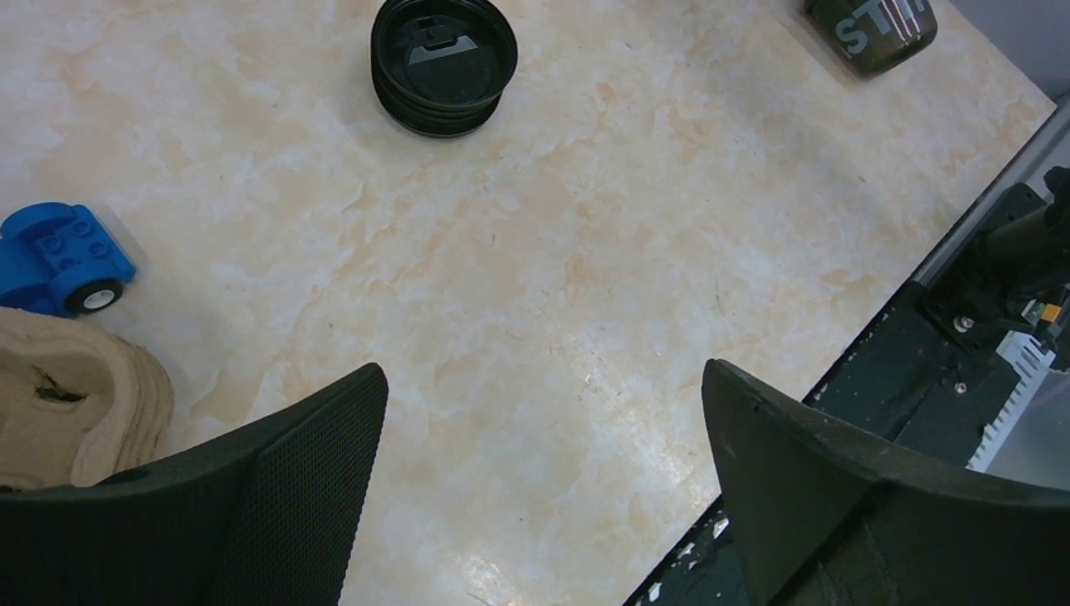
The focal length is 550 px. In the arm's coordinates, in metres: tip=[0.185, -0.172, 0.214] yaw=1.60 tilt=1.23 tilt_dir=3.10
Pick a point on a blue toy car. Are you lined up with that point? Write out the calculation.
Blue toy car: pixel (68, 270)
Where the gripper would land, going straight down: (478, 448)
Gap right in the picture ≈ -0.226 m
Gap up in the picture ≈ 0.082 m
Picture right, in the arm's axes = (cos(yaw), sin(yaw)) = (cos(1.60), sin(1.60)) = (-0.029, 1.000)
Picture up, in the arm's axes = (-sin(yaw), cos(yaw)) = (-1.000, -0.029)
Move = gap right * picture right + gap up * picture up = -0.226 * (-0.029, 1.000) + 0.082 * (-1.000, -0.029) = (-0.075, -0.228) m
Target = tip + move = (0.185, -0.172) + (-0.075, -0.228) = (0.110, -0.400) m
Length of the move = sqrt((-0.075)^2 + (-0.228)^2) = 0.240 m
Lined up (within 0.02 m)? 0.240 >= 0.02, so no
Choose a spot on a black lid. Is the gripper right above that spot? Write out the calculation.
Black lid: pixel (443, 41)
Where the gripper would land, going straight down: (478, 448)
Gap right in the picture ≈ -0.041 m
Gap up in the picture ≈ 0.255 m
Picture right, in the arm's axes = (cos(yaw), sin(yaw)) = (cos(1.60), sin(1.60)) = (-0.029, 1.000)
Picture up, in the arm's axes = (-sin(yaw), cos(yaw)) = (-1.000, -0.029)
Move = gap right * picture right + gap up * picture up = -0.041 * (-0.029, 1.000) + 0.255 * (-1.000, -0.029) = (-0.254, -0.048) m
Target = tip + move = (0.185, -0.172) + (-0.254, -0.048) = (-0.069, -0.220) m
Length of the move = sqrt((-0.254)^2 + (-0.048)^2) = 0.258 m
Lined up (within 0.02 m)? 0.258 >= 0.02, so no
